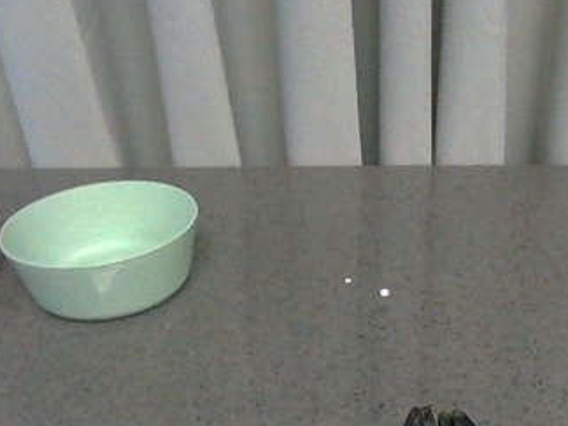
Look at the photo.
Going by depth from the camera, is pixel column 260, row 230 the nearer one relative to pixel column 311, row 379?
no

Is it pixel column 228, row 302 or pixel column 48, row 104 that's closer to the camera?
Pixel column 228, row 302 sits closer.

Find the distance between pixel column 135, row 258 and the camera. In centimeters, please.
40.4 cm or so.

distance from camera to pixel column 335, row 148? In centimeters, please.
I'd say 63.3 cm.

